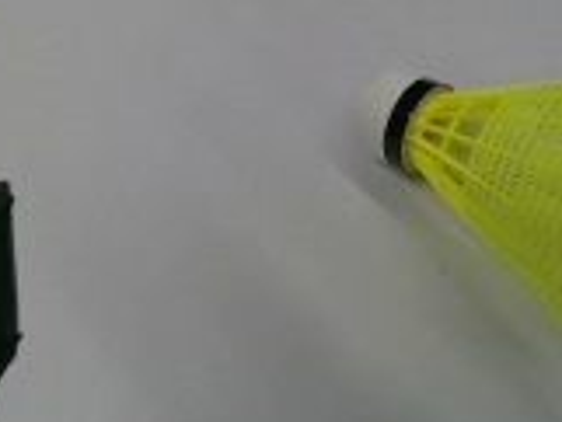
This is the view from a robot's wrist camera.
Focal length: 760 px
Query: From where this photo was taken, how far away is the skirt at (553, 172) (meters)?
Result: 0.163
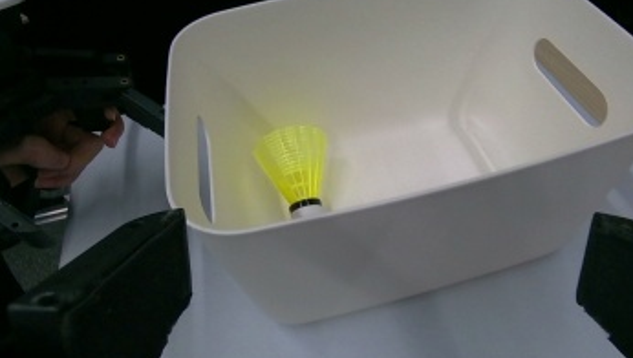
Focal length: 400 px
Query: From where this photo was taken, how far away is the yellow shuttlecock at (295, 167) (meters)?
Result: 0.314
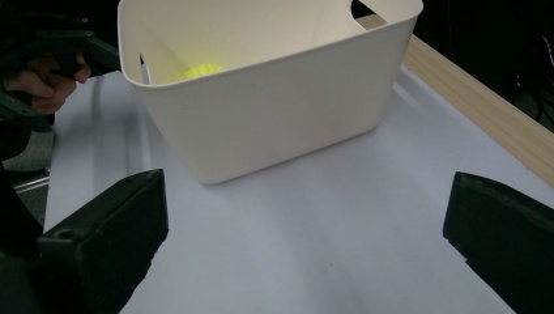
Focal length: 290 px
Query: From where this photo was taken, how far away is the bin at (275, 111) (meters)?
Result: 0.253
